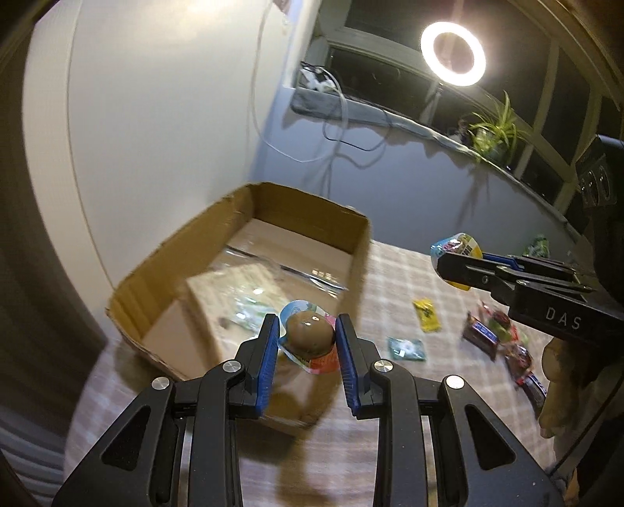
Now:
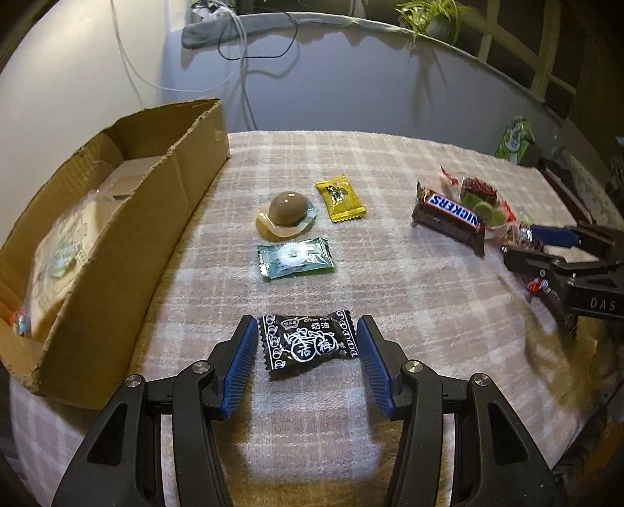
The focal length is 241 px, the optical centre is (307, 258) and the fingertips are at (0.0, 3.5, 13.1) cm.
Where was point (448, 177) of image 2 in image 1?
[483, 306]
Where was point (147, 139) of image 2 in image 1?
[283, 211]
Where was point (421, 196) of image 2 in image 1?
[469, 322]
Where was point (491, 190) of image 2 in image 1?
[507, 319]
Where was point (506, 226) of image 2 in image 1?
[511, 343]
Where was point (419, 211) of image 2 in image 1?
[466, 330]
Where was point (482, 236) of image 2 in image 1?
[496, 348]
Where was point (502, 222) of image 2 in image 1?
[510, 340]
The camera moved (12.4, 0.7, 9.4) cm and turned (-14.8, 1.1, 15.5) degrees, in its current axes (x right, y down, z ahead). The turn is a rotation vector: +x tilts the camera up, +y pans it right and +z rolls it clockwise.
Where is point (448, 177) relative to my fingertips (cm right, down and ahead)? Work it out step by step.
Same point in image 1: (483, 306)
Lens distortion: too large to triangulate
Depth ~ 20.3 cm
Right of the camera ~ 14.2 cm
Down from the camera ~ -8.2 cm
From the fingertips = (right, down, depth) - fingertips = (14.2, -8.2, 20.3) - (0.0, 3.5, 13.1) = (14.2, -11.7, 7.2) cm
Between the fingers? no
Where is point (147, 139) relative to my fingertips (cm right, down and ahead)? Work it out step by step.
Same point in image 1: (283, 211)
Lens distortion: too large to triangulate
Depth ~ 20.9 cm
Right of the camera ~ -18.7 cm
Down from the camera ~ -14.0 cm
From the fingertips = (right, down, depth) - fingertips = (-18.7, -14.0, 20.9) - (0.0, 3.5, 13.1) = (-18.7, -17.5, 7.8) cm
Between the fingers? no
